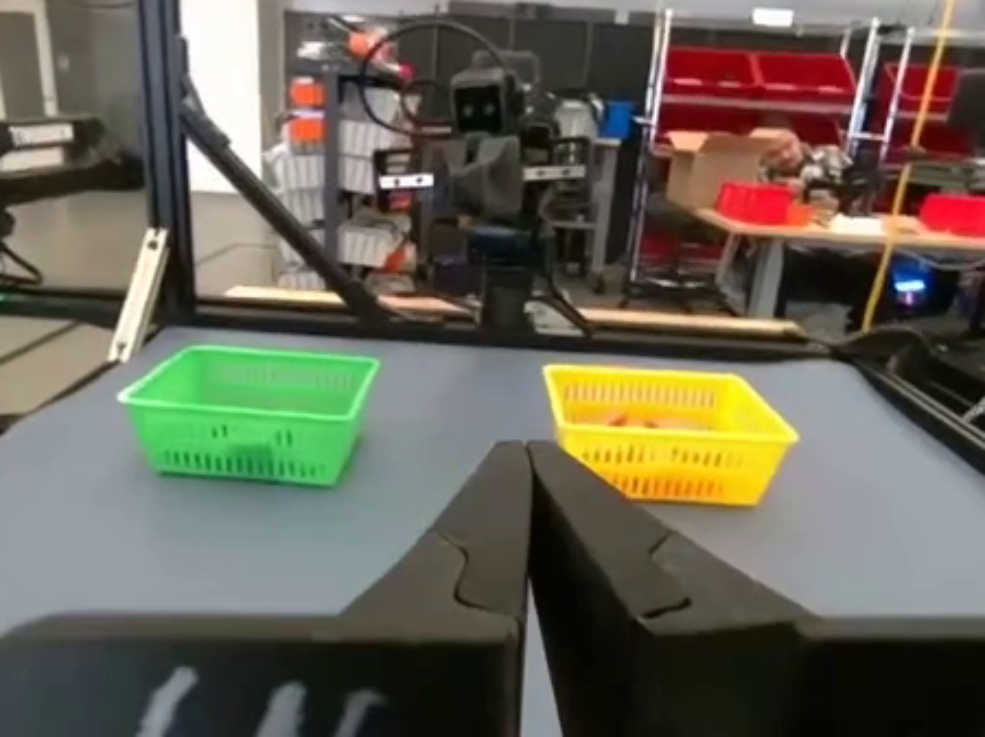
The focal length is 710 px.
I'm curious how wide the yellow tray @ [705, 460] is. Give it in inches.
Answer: 5.7 in
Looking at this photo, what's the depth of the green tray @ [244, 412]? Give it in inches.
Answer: 17.0 in
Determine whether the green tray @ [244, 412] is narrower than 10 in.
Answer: yep
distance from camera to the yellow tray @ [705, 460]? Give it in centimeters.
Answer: 44.3 cm
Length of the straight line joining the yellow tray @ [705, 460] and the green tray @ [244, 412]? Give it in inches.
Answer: 11.3 in
